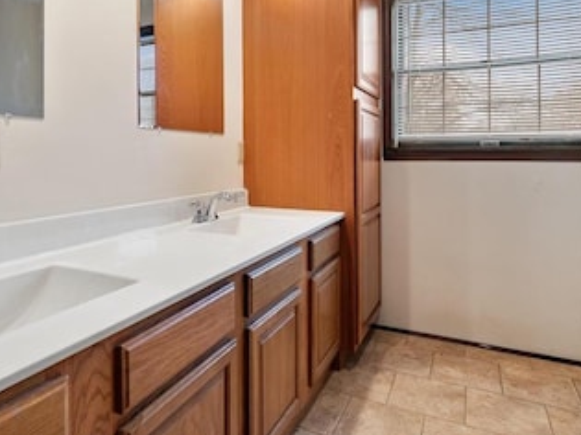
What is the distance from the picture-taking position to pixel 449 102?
2.60 m

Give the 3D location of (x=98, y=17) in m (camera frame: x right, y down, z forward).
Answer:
(-0.67, -0.69, 1.43)

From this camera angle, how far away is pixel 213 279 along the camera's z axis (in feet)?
3.57

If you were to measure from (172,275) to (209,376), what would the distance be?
27 centimetres

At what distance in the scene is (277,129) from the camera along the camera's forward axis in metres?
2.31

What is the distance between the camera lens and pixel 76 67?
136 centimetres

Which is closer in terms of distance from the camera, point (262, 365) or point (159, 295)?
point (159, 295)

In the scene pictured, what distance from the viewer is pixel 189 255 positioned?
1305mm

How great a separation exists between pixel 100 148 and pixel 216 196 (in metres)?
0.70

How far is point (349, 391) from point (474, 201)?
4.15ft

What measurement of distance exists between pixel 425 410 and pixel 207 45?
1927mm

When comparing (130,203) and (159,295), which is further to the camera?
(130,203)

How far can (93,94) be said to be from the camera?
56.4 inches

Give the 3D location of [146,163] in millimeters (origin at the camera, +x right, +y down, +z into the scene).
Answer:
(-572, -221, 1691)

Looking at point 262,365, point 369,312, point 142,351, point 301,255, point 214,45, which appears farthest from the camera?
point 369,312

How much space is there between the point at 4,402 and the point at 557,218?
8.49ft

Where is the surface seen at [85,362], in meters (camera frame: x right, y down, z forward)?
(-0.35, 0.24, 0.77)

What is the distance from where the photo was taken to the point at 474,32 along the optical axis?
8.21 feet

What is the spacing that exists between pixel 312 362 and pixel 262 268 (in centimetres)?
69

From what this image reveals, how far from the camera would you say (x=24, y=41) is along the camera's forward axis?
1.20 metres

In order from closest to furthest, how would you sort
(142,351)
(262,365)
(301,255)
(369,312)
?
(142,351), (262,365), (301,255), (369,312)

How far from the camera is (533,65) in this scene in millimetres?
2403

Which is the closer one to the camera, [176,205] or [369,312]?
[176,205]
